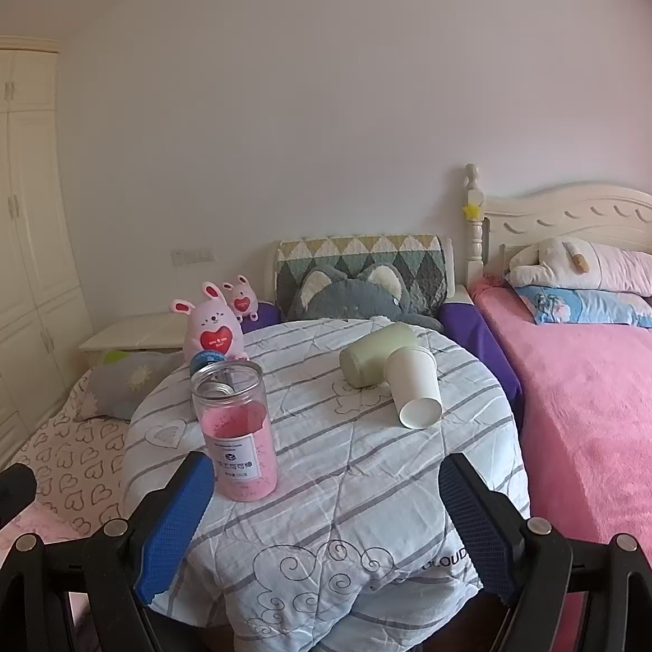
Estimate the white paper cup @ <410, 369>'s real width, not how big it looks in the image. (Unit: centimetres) 5.9 centimetres
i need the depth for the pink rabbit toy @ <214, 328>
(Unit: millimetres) 571 millimetres
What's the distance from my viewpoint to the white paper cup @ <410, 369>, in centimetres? 42.3 centimetres
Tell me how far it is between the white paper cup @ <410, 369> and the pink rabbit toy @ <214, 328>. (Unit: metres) 0.337 metres
